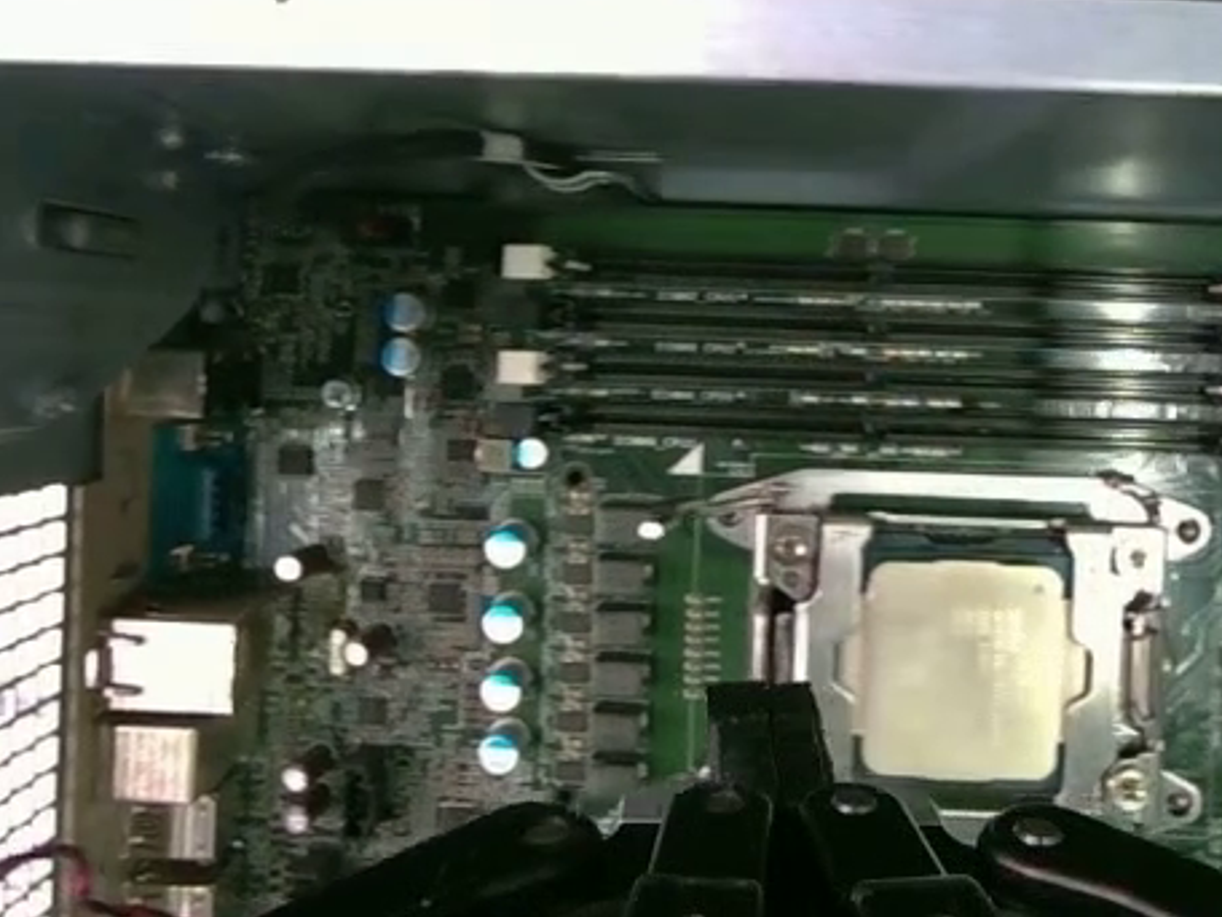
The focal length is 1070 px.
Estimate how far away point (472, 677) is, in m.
0.22
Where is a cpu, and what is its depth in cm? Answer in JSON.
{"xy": [968, 666], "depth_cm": 20.9}
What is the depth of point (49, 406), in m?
0.15
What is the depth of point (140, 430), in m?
0.20
